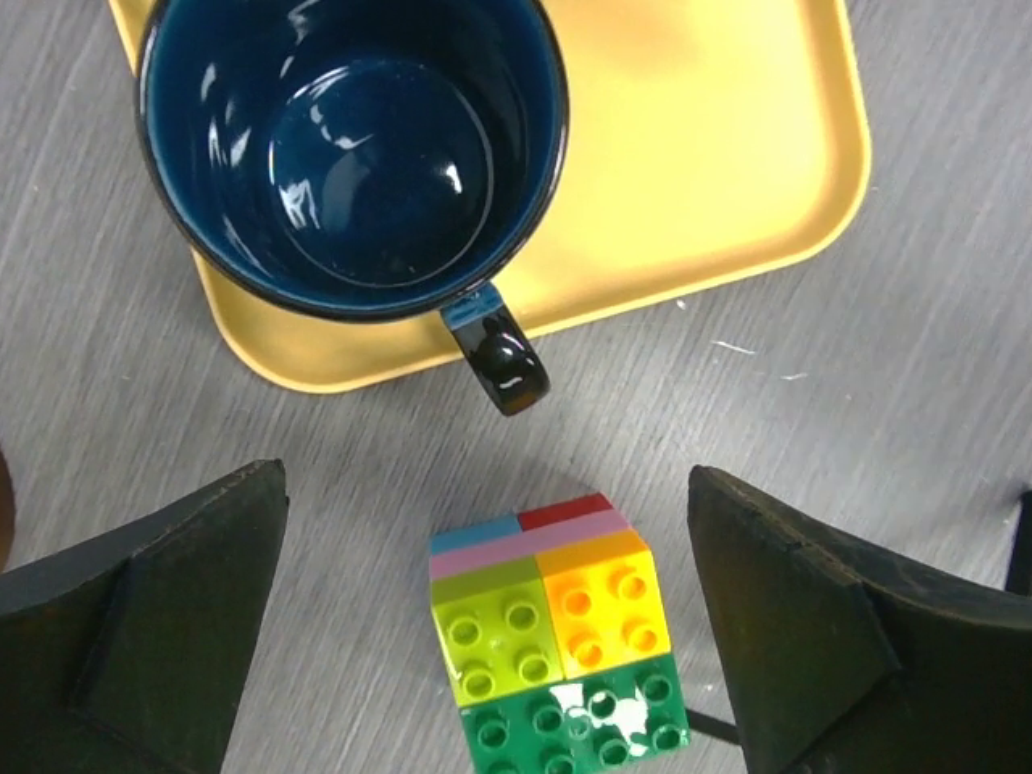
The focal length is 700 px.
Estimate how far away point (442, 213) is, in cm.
22.2
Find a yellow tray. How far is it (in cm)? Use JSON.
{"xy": [716, 170], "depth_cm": 23.7}
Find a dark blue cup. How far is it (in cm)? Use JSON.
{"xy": [357, 120], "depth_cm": 21.1}
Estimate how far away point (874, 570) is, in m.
0.086
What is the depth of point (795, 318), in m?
0.250
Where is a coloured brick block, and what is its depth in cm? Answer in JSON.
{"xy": [489, 603], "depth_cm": 19.2}
